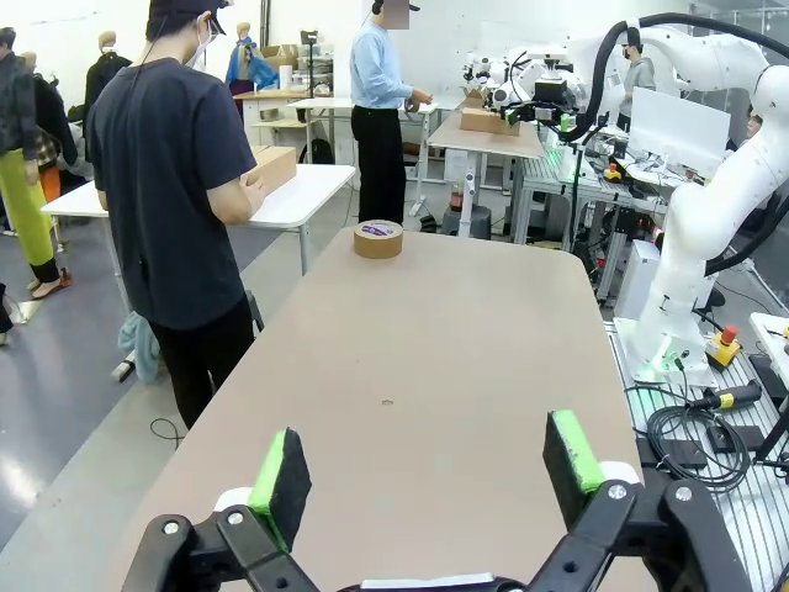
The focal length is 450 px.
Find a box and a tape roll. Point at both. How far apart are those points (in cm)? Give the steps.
Box: at (273, 167), depth ~ 134.0 cm
Tape roll: at (379, 238), depth ~ 94.9 cm
Offset in the image plane ~ 45.4 cm
Depth offset = 134.0 - 94.9 = 39.1 cm
Straight-line distance = sqrt(offset in the image plane**2 + depth offset**2) = sqrt(45.4**2 + 39.1**2) = 59.9 cm
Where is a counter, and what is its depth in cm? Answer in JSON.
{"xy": [433, 371], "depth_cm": 66.3}
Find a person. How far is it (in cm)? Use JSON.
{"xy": [171, 185], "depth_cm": 81.5}
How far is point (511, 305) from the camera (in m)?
0.83
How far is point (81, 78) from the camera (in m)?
4.17
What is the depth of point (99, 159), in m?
0.85
